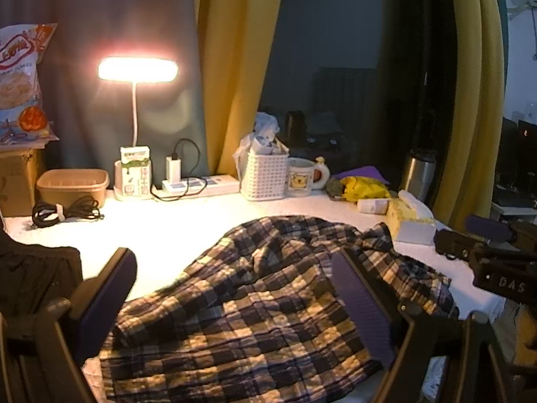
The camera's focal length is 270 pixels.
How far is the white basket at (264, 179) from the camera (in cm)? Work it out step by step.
True span ≈ 10.3 cm
Edges: (244, 168), (287, 172)
Apparent span = √((287 - 244)² + (172 - 168)²) = 43 px
Distance from the camera = focal length × true span / apparent span = 270 × 10.3 / 43 = 64.7 cm
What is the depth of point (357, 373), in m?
0.198
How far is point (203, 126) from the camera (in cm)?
61.1
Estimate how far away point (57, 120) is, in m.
0.533
